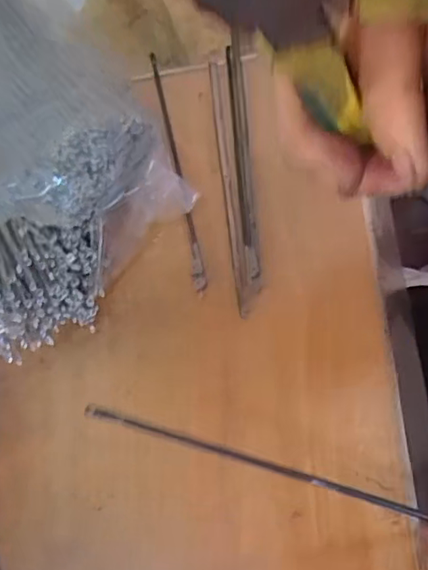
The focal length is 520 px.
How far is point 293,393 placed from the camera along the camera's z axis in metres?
0.269

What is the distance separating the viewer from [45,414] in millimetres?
268

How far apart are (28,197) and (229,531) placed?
0.191 m

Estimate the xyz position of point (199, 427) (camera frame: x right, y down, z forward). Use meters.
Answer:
(-0.008, 0.076, 0.261)

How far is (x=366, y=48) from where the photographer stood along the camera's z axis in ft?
0.545

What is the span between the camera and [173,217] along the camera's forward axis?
1.013 feet

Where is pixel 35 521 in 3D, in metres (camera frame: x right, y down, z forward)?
(-0.091, 0.119, 0.235)

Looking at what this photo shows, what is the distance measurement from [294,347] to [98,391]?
10.7 cm

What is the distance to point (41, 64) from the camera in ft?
0.986

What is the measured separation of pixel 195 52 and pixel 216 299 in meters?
0.185

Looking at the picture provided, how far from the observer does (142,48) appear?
17.05 inches

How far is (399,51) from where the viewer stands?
0.164m

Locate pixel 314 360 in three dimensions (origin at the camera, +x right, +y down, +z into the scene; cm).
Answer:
(5.2, 4.3, 27.9)

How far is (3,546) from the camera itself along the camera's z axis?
23.1cm

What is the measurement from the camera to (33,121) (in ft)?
0.930

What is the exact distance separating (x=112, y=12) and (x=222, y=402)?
0.305 metres

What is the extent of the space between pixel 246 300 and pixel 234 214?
5.2 cm
